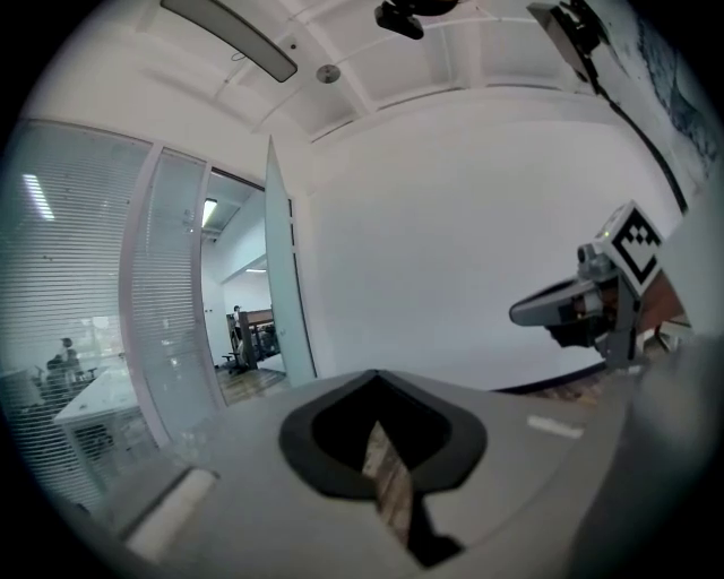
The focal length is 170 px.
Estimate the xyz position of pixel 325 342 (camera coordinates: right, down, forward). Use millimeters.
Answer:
(-433, 565, 1648)

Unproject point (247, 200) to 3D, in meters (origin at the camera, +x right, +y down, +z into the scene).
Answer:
(-2.352, -1.668, 2.708)

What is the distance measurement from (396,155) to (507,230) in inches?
48.24

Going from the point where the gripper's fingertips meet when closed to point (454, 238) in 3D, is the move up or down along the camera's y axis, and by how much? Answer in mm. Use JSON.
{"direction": "up", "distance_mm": 437}

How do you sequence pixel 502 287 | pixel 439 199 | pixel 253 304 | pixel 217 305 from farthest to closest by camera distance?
pixel 253 304 → pixel 217 305 → pixel 439 199 → pixel 502 287

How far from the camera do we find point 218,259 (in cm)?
321.7

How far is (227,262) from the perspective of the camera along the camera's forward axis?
300.2 centimetres

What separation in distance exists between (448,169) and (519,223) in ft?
2.469

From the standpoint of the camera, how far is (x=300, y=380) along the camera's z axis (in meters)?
0.866

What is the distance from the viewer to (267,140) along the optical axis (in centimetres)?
129.3

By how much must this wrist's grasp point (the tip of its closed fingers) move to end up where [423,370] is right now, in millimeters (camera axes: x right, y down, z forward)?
(460, 660, 1213)

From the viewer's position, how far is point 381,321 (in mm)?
1471

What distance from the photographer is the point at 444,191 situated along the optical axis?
126.6cm

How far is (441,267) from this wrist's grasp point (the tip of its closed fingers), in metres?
1.321

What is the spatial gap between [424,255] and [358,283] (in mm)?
639

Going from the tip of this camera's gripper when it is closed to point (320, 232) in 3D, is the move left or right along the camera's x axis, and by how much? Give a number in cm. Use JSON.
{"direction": "left", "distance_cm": 51.2}

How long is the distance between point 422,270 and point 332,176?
4.738 feet

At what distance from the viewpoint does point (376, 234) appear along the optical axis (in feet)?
4.912

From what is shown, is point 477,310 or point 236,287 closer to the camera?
point 477,310

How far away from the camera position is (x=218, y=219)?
289.9 cm

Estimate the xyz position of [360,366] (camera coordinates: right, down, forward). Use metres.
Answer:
(-0.076, 0.780, 1.552)

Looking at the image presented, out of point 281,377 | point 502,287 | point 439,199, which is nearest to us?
point 502,287

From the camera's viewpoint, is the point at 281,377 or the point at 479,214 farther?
the point at 281,377

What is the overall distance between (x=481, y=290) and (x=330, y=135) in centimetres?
250.4

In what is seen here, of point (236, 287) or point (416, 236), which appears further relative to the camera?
point (236, 287)

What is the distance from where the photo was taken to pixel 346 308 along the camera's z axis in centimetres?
160.6

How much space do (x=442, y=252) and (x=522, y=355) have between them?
3.459 feet
